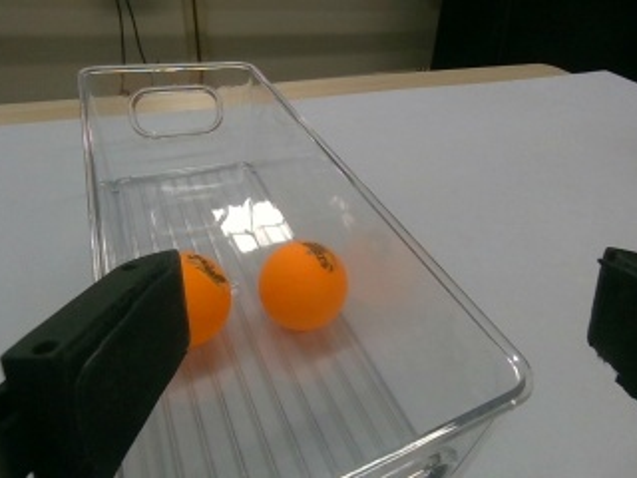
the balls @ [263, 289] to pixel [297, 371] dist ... 3.9 cm
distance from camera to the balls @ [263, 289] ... 19.1 cm
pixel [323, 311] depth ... 18.6 cm
